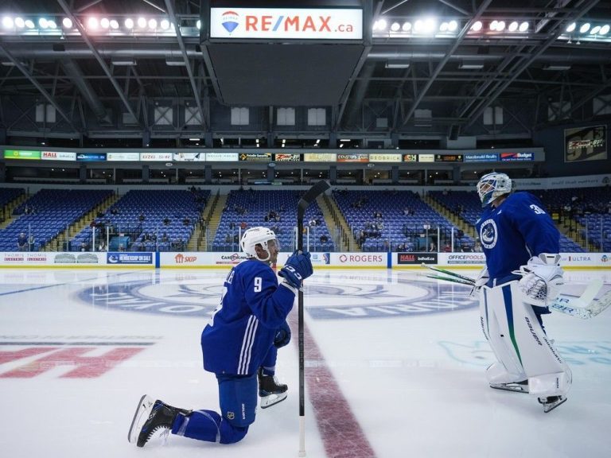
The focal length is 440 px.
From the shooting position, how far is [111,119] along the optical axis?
1091 inches

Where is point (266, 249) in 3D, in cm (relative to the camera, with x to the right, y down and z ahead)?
(-23, 12, 258)

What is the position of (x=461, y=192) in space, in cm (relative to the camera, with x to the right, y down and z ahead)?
(997, -231, 2811)

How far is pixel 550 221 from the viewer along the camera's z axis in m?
2.91

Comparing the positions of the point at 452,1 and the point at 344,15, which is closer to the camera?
the point at 344,15

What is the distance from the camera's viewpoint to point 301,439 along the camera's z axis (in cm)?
231

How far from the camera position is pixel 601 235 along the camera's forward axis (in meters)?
17.8

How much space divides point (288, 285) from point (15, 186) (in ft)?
101

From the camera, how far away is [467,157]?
27922 millimetres

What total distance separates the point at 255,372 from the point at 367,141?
88.3 ft

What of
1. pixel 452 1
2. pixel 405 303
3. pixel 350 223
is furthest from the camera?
pixel 350 223

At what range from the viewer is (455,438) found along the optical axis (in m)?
2.53

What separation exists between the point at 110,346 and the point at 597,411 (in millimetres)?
4471

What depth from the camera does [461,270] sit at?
16.6 metres

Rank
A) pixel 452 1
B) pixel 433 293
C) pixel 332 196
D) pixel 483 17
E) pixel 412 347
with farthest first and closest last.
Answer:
1. pixel 332 196
2. pixel 452 1
3. pixel 483 17
4. pixel 433 293
5. pixel 412 347

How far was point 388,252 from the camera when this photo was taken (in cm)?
1772

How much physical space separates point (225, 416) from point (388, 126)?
27.3m

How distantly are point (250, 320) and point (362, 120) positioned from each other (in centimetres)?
2677

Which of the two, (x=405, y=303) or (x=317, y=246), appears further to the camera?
(x=317, y=246)

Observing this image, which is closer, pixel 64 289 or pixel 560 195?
pixel 64 289

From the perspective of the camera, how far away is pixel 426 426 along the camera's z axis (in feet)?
8.86

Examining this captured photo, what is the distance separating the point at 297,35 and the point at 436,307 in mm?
7458

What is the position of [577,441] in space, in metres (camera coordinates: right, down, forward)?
(1.53, 1.20, 2.48)
